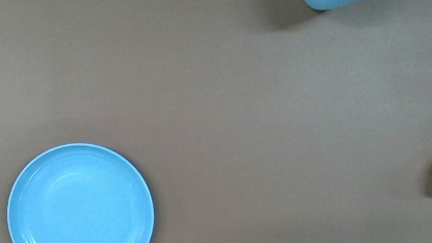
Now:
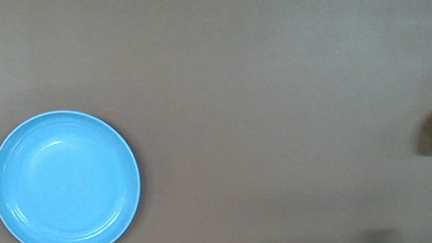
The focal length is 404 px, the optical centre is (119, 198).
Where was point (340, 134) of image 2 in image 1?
[350, 174]
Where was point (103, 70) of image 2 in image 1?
[121, 105]
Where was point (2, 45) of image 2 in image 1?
[25, 78]
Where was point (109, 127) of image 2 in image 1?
[126, 161]
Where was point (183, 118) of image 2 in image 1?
[197, 154]
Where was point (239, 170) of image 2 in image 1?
[251, 206]
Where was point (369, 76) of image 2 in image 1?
[377, 120]
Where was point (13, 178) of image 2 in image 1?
[28, 207]
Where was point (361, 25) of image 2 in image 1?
[370, 72]
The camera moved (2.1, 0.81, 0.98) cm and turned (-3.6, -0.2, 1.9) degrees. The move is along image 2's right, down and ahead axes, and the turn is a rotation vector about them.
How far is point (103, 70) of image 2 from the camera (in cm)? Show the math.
Match in image 1: (121, 105)
Lens distortion: small
With the camera's turn undone = (121, 105) rotated by (3.6, 0.2, -1.9) degrees = (119, 78)
Disparity in x = 119 - 103 = 16 px
Pixels from centre = 119 - 119 = 0 px
Depth = (focal length * move right - pixels from centre * move ahead) / disparity = (404 * 2.1 - 0 * 0.98) / 16 = (848.4 - 0) / 16 = 848.4 / 16 = 53.0 cm
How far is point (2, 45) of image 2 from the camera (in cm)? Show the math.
Match in image 1: (25, 78)
Lens distortion: small
With the camera's turn undone = (25, 78) rotated by (3.6, 0.2, -1.9) degrees = (20, 53)
Disparity in x = 20 - 2 = 18 px
Pixels from centre = 20 - 119 = -99 px
Depth = (focal length * move right - pixels from centre * move ahead) / disparity = (404 * 2.1 - (-99) * 0.98) / 18 = (848.4 - (-97.02)) / 18 = 945.42 / 18 = 52.5 cm
